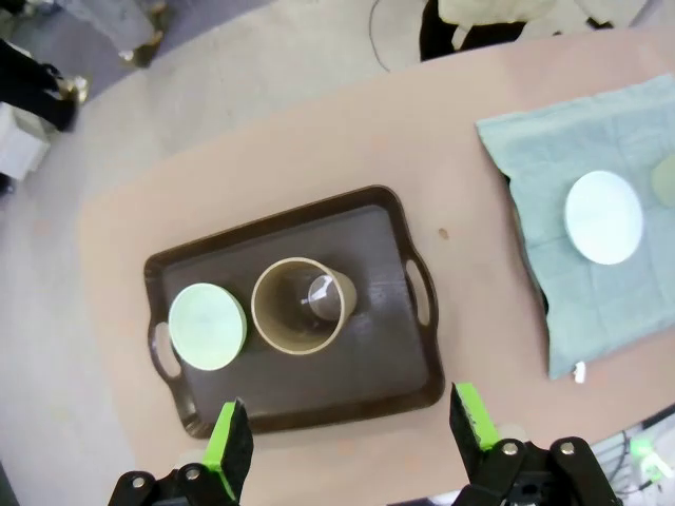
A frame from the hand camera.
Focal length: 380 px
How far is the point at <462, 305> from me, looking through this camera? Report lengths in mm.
Roughly 480 millimeters
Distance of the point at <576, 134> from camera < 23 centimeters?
No
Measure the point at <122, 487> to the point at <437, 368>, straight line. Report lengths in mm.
Roughly 440 millimeters
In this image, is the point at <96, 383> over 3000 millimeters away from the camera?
No
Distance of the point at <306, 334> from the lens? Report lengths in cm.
Roughly 44.8 centimeters
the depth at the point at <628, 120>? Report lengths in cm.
Roughly 44.3 centimeters
